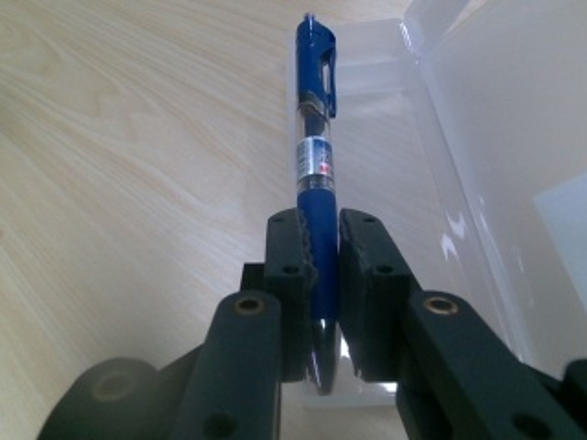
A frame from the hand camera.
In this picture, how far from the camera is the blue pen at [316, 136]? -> 4.8 inches
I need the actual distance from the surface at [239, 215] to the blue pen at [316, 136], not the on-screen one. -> 3.2 inches
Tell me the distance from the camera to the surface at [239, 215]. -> 7.6 inches
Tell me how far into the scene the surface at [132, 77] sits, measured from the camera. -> 10.7 inches
